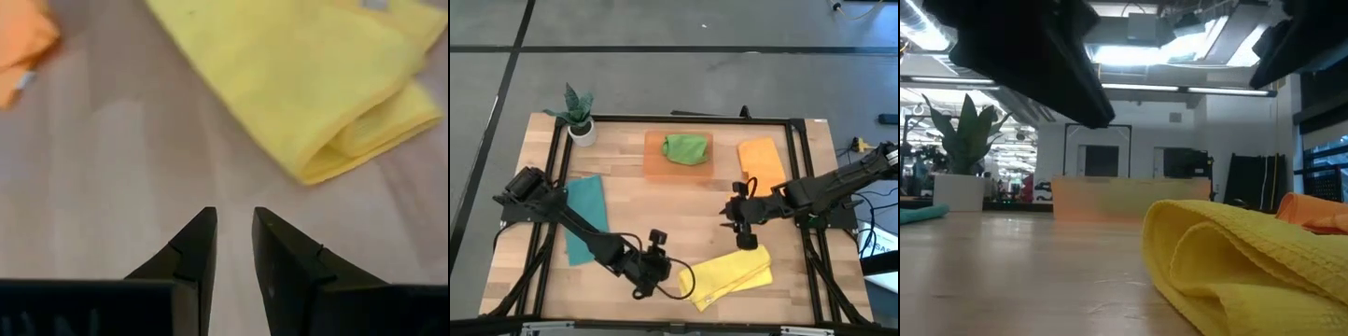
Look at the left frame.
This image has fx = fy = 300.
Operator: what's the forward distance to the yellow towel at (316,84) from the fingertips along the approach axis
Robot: About 86mm.
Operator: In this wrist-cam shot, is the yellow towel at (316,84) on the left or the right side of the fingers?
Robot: Right.
